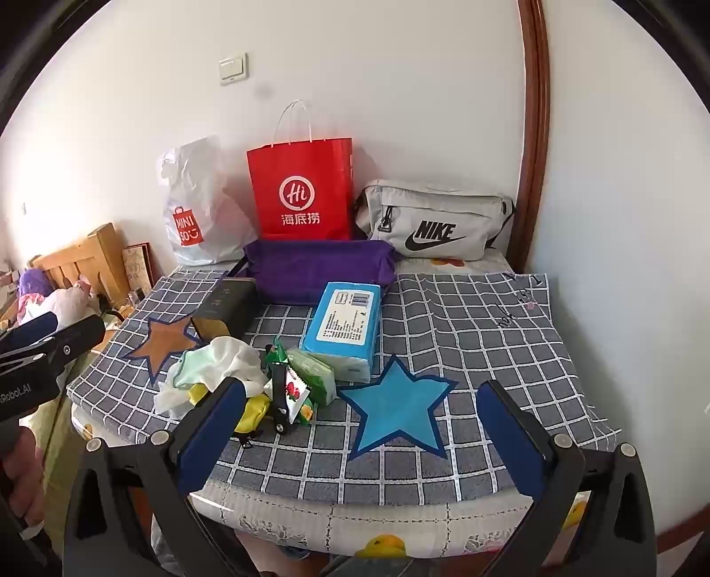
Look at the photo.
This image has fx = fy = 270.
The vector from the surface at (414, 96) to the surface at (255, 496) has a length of 32 inches.
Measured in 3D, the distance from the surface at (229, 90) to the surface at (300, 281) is 23 inches.
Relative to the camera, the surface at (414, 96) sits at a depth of 21 inches.
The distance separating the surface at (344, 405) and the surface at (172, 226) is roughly 24 inches.
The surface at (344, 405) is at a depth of 13 inches.
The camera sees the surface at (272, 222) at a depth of 25 inches.
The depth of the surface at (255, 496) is 9 inches.
